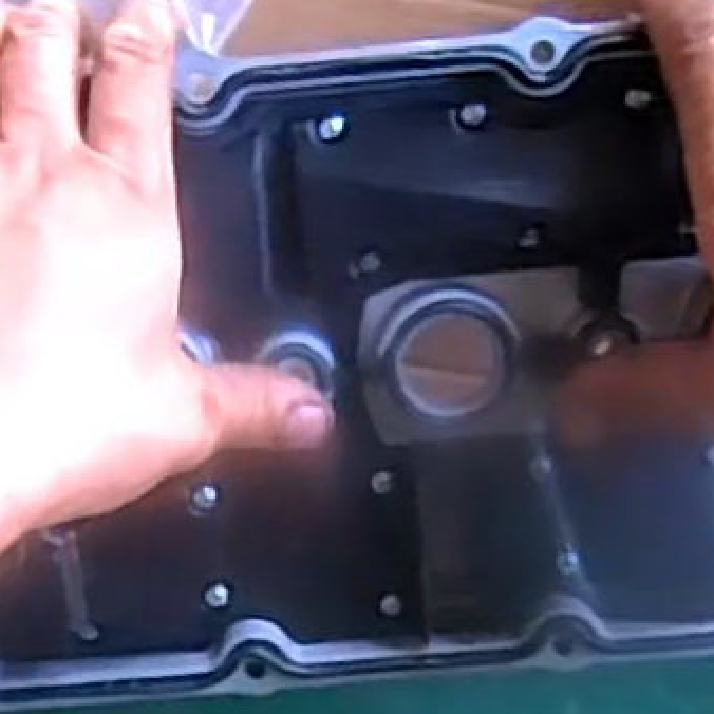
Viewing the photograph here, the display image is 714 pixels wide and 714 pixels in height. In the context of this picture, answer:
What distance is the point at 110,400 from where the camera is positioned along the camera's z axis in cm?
31.7

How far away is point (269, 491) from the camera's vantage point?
414 millimetres

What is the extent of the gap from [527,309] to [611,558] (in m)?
0.079

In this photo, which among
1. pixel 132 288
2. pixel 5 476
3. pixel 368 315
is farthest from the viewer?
pixel 368 315

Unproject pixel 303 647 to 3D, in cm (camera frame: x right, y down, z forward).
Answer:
(-1.6, 8.8, 41.6)

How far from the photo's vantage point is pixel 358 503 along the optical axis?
414 millimetres

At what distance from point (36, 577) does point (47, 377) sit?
11.1 centimetres

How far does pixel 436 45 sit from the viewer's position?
0.380m

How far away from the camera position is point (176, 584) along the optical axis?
0.414m

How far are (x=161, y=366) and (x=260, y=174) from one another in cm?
8.0

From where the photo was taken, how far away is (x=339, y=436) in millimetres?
410

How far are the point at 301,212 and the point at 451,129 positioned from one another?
4.7 cm

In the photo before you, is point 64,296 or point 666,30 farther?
point 666,30

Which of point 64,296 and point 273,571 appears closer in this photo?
point 64,296

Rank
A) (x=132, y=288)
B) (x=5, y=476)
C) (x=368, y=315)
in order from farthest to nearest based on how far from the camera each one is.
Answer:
(x=368, y=315)
(x=132, y=288)
(x=5, y=476)

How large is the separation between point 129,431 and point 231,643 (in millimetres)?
118

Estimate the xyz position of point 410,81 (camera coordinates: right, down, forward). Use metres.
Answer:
(0.014, -0.075, 0.386)

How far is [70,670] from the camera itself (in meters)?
0.415

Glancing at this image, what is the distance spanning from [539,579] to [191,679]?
10.9cm

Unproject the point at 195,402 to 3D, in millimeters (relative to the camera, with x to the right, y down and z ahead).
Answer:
(-40, 11, 342)

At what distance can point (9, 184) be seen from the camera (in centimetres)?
33.7

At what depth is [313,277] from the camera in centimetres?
39.3

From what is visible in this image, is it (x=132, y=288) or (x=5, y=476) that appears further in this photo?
(x=132, y=288)
